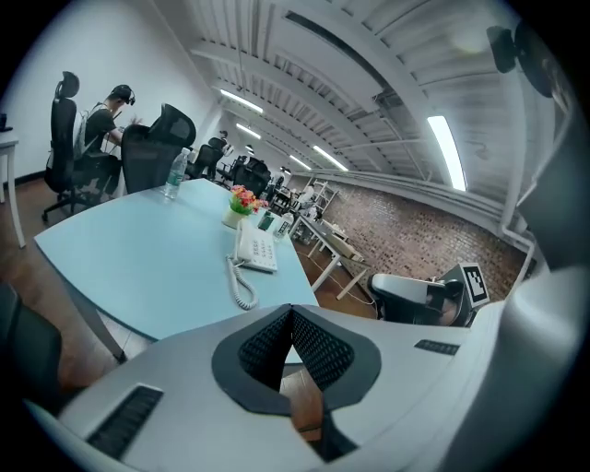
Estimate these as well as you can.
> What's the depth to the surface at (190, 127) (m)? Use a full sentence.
The range from the camera to the surface at (190, 127) is 0.53 meters.
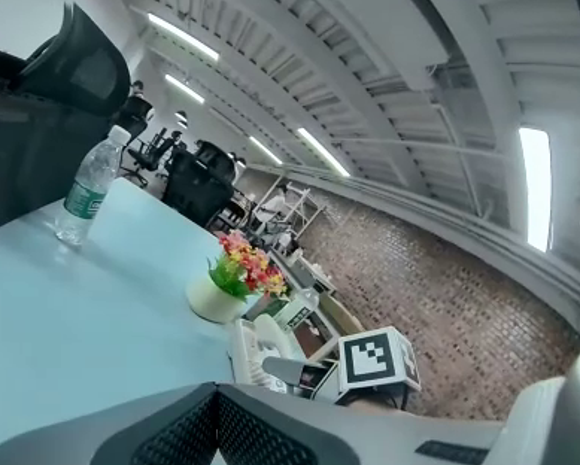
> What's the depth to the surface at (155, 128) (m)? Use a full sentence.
The range from the camera to the surface at (155, 128) is 4.07 meters.
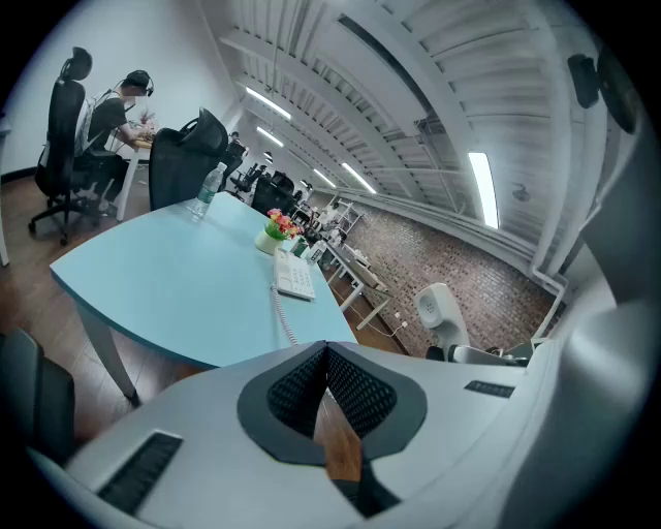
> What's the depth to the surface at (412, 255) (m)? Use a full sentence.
The range from the camera to the surface at (412, 255) is 3.24 meters.
